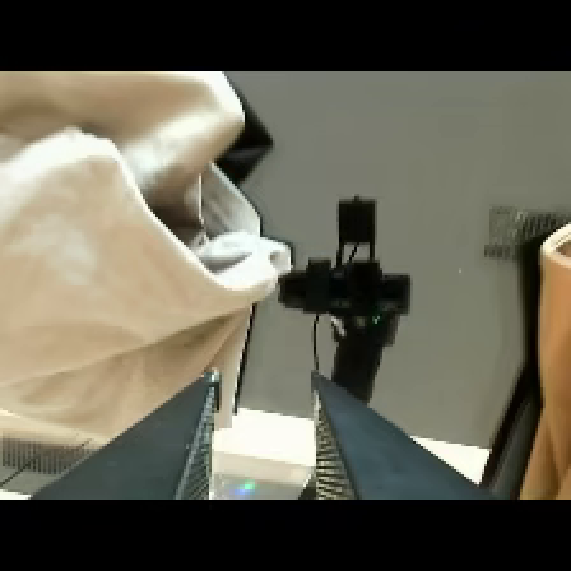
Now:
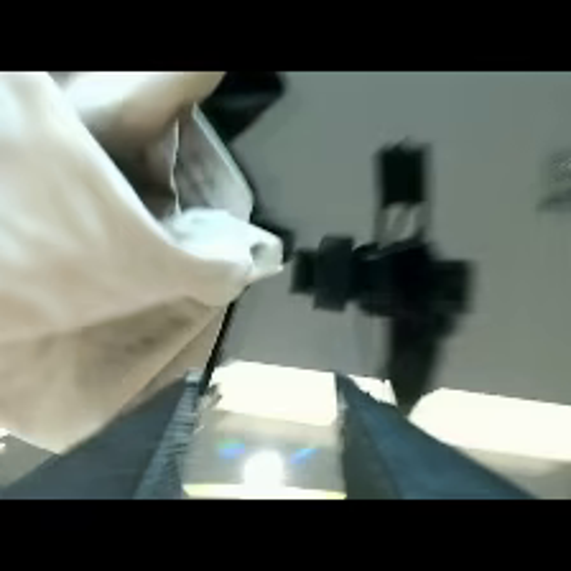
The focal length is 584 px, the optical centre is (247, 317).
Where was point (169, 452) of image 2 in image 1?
on the gripper
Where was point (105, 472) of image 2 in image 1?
on the gripper
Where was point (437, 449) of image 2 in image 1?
on the gripper
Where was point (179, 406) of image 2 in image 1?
on the gripper
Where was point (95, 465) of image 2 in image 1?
on the gripper
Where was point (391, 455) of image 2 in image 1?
on the gripper
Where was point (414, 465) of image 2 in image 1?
on the gripper
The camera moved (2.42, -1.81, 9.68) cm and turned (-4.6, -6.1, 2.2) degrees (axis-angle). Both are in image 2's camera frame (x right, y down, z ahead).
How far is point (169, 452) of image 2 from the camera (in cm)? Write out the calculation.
Match in image 1: it moves with the camera, so can't triangulate
Estimated depth ≈ 13.5 cm
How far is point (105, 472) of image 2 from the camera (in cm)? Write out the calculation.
Match in image 1: it moves with the camera, so can't triangulate
Estimated depth ≈ 10.8 cm
